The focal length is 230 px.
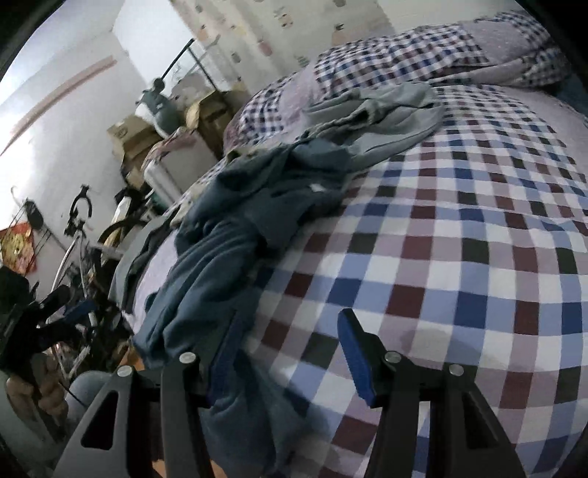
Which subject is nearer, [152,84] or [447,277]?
[447,277]

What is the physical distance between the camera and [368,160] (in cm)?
31.4

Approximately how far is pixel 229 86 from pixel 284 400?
1.85m

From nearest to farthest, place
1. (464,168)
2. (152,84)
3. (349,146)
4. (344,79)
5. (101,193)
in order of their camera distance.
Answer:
1. (464,168)
2. (349,146)
3. (344,79)
4. (152,84)
5. (101,193)

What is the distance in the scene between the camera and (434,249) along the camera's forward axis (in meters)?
0.15

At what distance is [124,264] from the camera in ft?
1.74

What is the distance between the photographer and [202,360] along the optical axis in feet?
0.25

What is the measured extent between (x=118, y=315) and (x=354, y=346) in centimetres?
178.0

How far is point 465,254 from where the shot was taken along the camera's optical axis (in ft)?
0.44

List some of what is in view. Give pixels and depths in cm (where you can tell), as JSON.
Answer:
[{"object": "checked bedsheet", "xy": [459, 257], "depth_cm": 13.6}, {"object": "light grey garment", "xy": [386, 114], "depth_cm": 35.8}, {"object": "checked pillow", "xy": [423, 63]}]

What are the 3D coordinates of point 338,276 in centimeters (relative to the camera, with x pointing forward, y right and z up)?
(18.6, 4.0, -1.8)

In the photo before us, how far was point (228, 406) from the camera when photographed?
132mm

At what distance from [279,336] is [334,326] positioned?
0.05 meters

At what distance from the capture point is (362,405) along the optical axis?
114 millimetres

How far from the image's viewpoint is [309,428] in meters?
0.12

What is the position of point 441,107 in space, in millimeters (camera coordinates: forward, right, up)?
(285, 285, 277)

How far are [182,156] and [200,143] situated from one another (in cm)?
17.0

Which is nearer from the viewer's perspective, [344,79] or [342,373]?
[342,373]
